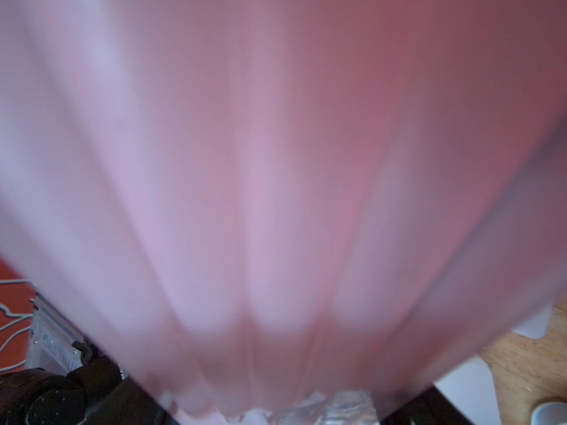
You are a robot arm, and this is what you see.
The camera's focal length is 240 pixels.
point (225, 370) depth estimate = 8.2 cm.
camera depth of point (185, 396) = 6.5 cm.
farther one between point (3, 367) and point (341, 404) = Point (3, 367).
